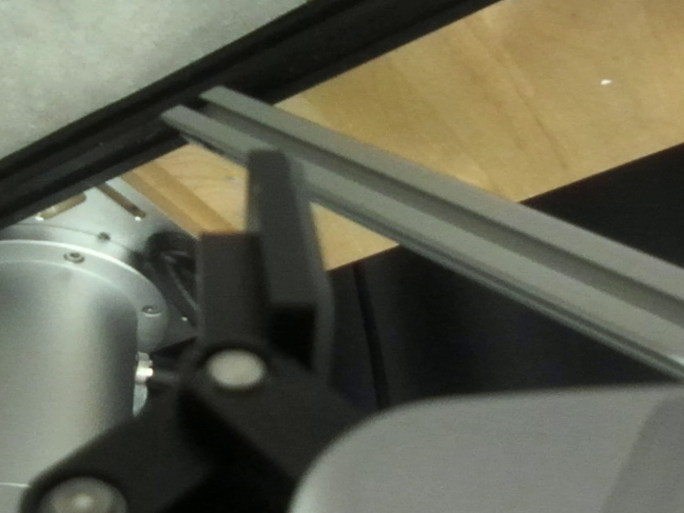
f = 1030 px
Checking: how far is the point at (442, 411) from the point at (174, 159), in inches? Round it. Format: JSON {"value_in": 13}
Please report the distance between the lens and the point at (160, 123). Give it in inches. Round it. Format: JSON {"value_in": 14}
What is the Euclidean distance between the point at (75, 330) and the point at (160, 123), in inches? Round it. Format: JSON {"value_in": 5}
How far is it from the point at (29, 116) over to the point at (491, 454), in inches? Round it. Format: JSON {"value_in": 13}
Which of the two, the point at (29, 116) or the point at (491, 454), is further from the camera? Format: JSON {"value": "point at (29, 116)"}
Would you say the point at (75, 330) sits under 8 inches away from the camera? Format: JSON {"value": false}
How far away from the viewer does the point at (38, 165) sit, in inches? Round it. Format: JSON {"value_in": 15}
